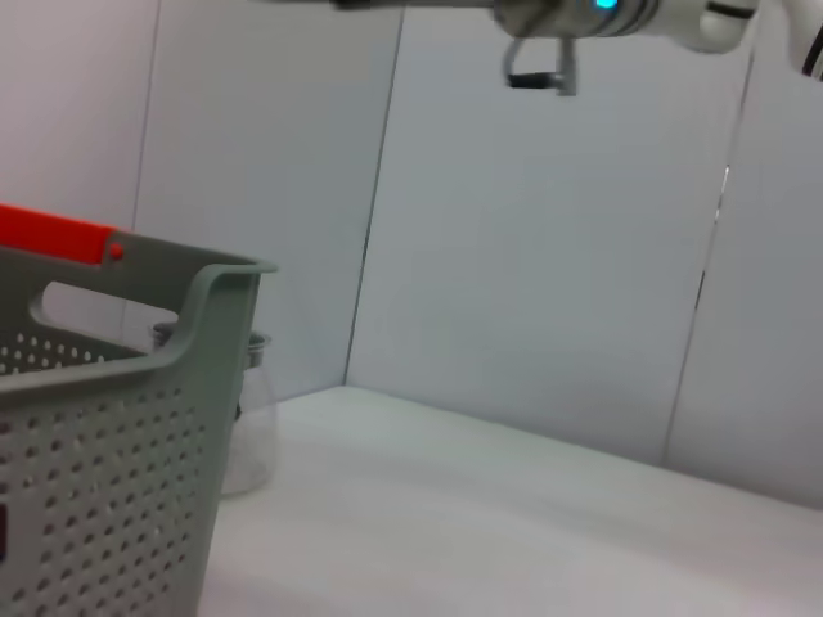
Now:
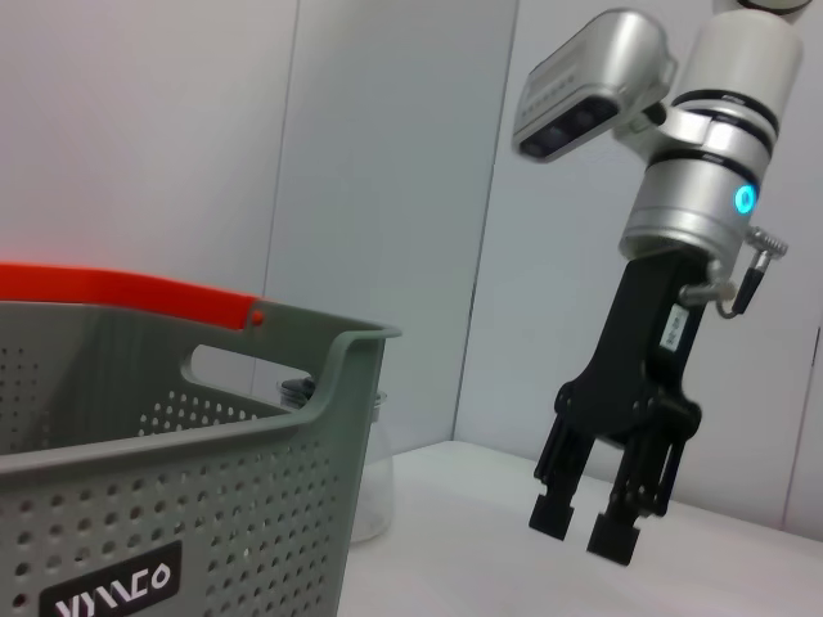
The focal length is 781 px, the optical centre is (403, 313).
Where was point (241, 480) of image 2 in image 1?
[82, 432]
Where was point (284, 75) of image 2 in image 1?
out of view
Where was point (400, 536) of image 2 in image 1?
[283, 485]
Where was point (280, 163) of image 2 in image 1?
[150, 83]
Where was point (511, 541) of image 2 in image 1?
[398, 487]
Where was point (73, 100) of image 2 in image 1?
out of view
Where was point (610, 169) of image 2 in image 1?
[505, 109]
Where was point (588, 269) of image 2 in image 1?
[482, 212]
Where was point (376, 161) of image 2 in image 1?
[260, 87]
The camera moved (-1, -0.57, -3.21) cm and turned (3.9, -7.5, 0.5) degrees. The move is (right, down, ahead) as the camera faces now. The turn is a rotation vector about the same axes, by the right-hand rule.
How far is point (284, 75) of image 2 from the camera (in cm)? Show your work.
In image 1: out of view, so can't triangulate
Depth by eye ≈ 67.8 cm
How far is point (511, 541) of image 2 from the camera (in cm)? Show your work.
In image 1: (398, 487)
Lens distortion: small
Corrected for the turn = (398, 487) rotated by (-3.9, 7.5, -0.5) degrees = (503, 545)
Parallax in x = 503 − 511 = -8 px, too small to triangulate
Depth by eye ≈ 68.3 cm
